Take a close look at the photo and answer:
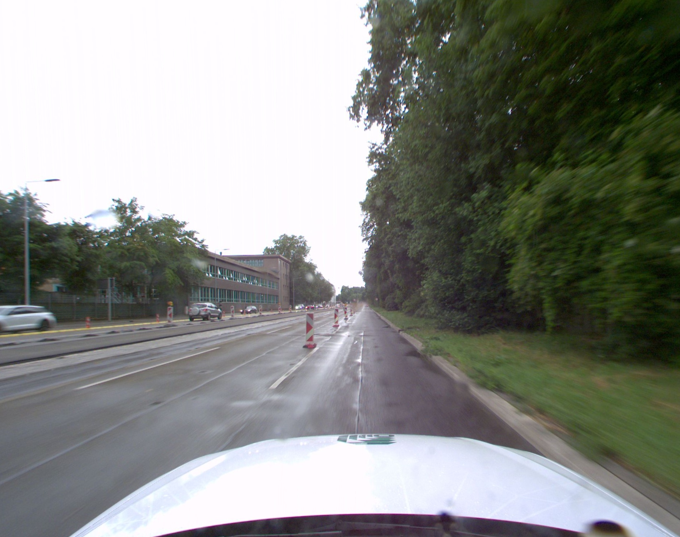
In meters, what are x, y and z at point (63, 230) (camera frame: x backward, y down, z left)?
(-30.45, -2.94, 22.55)

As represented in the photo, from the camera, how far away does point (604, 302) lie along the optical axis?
632cm

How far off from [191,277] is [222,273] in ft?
54.8

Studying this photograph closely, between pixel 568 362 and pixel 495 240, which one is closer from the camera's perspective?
pixel 568 362

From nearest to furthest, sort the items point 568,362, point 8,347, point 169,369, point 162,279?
point 568,362
point 169,369
point 8,347
point 162,279

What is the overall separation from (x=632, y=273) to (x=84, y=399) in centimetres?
960

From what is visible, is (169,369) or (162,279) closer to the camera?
(169,369)

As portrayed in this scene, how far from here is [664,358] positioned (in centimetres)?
658

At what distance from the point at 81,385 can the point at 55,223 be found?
2962 cm

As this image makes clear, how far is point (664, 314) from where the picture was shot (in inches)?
233

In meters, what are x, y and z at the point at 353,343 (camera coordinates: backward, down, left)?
(-13.47, 2.94, -0.57)

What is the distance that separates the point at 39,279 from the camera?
96.3ft

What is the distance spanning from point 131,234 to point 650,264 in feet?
150

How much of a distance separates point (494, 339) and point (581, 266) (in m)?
4.86

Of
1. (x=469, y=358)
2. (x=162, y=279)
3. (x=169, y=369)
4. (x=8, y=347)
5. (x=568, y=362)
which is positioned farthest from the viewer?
(x=162, y=279)

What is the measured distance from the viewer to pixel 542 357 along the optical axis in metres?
7.53

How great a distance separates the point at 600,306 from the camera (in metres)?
6.50

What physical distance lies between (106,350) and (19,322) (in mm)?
10771

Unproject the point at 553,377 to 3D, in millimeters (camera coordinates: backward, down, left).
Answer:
(-5881, 1936, -3842)

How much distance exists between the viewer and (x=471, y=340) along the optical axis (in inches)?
431

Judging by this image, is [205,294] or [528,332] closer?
[528,332]

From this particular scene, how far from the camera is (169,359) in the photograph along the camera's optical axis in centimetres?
1001

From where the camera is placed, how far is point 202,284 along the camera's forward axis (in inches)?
2302
